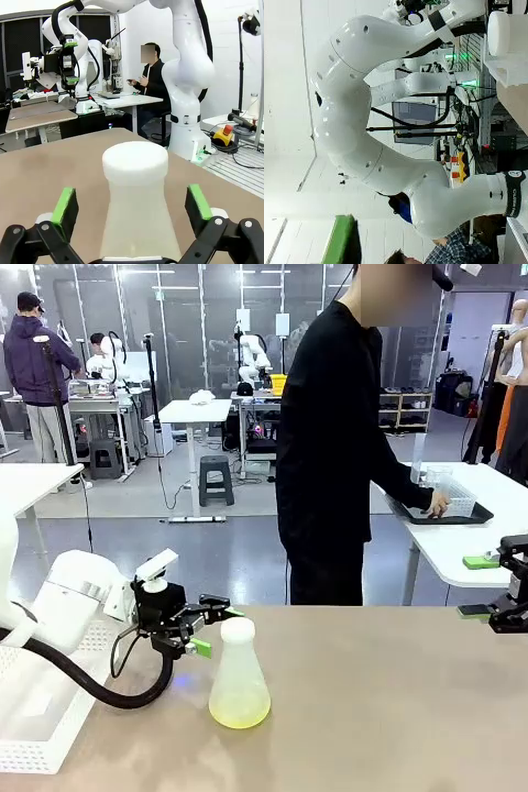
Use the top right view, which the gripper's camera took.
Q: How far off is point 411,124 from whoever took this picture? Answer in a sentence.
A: The estimated depth of point 411,124 from the camera is 236.5 cm.
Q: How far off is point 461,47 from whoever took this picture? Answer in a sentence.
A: The estimated depth of point 461,47 from the camera is 253.1 cm.
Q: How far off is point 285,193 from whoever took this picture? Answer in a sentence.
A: The estimated depth of point 285,193 from the camera is 412.1 cm.
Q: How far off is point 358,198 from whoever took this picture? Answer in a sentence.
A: The estimated depth of point 358,198 from the camera is 416.7 cm.
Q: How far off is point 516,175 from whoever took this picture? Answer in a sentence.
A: The estimated depth of point 516,175 from the camera is 94.6 cm.
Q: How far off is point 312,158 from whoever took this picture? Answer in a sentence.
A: The estimated depth of point 312,158 from the camera is 476.8 cm.
